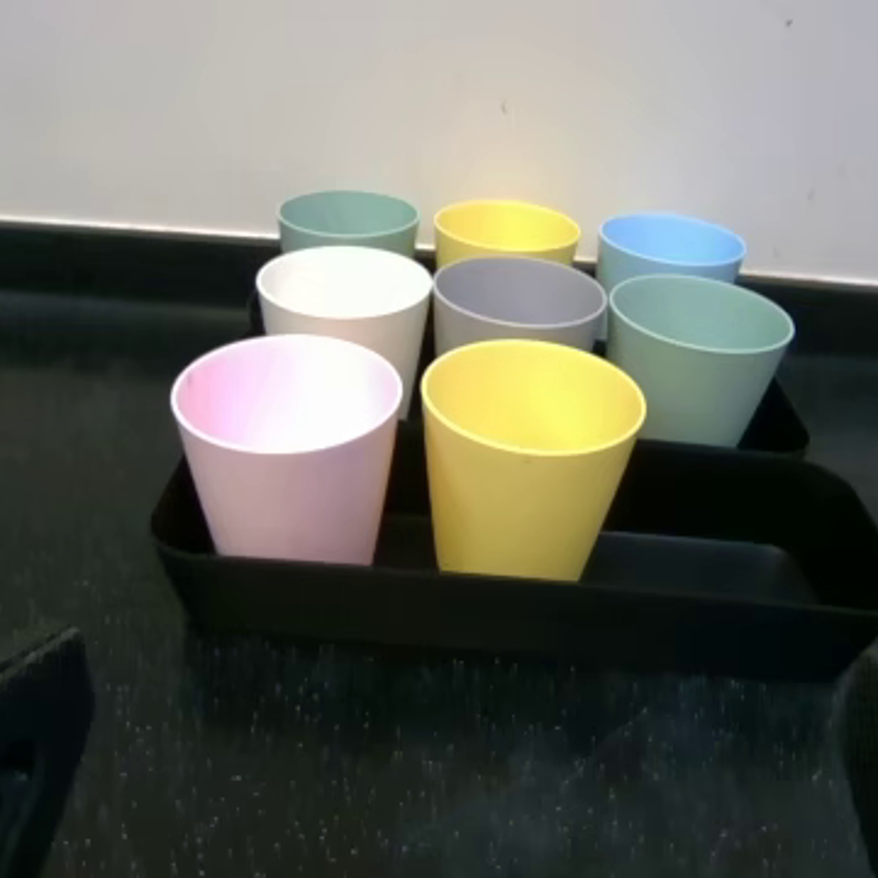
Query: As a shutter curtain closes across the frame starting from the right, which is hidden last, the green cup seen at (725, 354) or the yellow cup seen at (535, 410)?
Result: The yellow cup.
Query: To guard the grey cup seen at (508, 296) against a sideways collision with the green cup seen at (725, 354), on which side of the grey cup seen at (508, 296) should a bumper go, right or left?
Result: Right.
